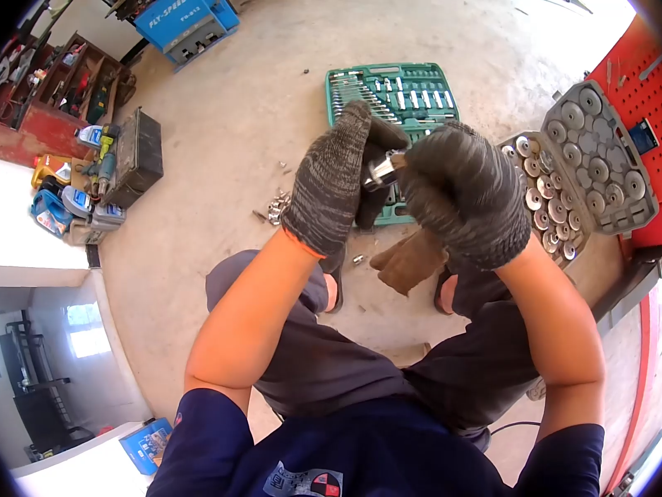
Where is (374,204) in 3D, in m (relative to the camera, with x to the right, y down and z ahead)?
(0.039, -0.040, 0.225)

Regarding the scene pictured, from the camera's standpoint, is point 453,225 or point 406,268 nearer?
point 453,225

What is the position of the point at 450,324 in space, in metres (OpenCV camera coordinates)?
(0.381, 0.239, 0.718)

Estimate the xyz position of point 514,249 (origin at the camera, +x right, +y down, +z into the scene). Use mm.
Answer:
(142, 0, 159)

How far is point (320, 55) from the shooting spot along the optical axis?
0.892 metres

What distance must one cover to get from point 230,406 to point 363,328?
1.921 ft

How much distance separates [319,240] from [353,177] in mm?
57

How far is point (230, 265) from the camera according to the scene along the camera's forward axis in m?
0.352

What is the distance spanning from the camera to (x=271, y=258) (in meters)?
0.231

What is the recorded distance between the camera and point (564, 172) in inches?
23.87

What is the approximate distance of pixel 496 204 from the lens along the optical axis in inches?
5.36

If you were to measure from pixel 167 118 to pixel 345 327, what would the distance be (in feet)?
4.376

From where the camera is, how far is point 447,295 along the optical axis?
637 mm

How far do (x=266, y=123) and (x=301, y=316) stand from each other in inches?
32.31

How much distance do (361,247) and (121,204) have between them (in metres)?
1.217

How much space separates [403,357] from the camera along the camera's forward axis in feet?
2.371

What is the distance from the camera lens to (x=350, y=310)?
2.564 feet

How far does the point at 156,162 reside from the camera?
952 mm

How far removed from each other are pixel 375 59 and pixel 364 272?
2.907 ft
